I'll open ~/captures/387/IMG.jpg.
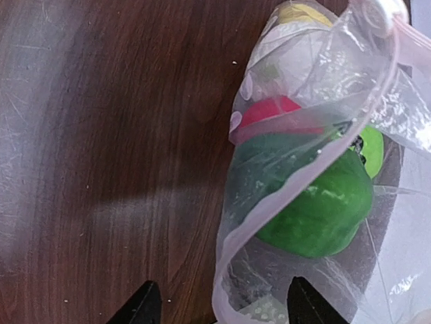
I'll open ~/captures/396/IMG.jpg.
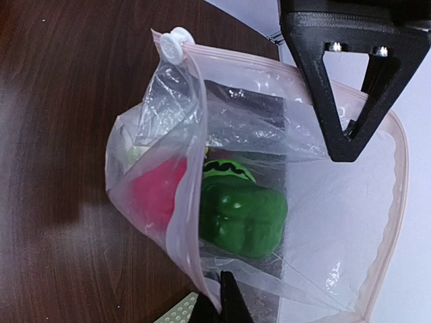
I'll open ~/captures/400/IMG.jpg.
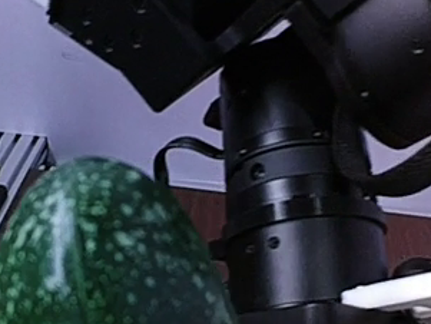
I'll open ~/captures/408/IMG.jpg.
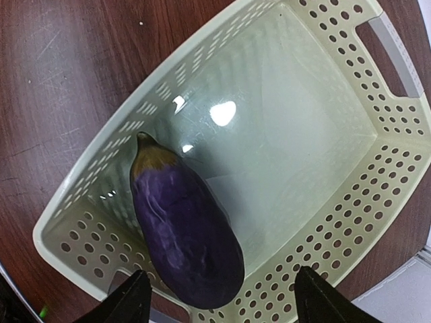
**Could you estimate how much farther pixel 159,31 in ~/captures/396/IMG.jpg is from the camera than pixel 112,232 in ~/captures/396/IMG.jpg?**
by 8 cm

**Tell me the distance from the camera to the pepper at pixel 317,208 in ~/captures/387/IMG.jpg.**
Roughly 13 cm.

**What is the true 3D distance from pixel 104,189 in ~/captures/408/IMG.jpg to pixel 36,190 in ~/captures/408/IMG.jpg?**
Straight line: 8 cm.

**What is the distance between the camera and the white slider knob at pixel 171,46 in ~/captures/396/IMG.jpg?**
Roughly 9 cm.

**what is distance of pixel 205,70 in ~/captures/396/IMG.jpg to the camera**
Approximately 9 cm.

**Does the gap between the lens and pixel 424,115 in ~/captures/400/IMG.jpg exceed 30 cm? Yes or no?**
No.

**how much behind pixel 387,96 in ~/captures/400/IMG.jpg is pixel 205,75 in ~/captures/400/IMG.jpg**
Looks like 3 cm.

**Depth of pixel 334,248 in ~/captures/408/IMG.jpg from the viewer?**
It's about 19 cm away.

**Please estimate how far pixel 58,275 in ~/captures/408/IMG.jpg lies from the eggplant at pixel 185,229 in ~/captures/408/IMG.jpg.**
Straight line: 19 cm.

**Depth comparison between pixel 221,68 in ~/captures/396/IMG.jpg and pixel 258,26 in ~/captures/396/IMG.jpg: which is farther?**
That would be pixel 258,26 in ~/captures/396/IMG.jpg.

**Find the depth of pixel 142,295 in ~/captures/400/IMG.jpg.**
6 cm or so.

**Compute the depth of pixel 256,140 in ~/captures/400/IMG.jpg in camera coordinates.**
Its depth is about 17 cm.

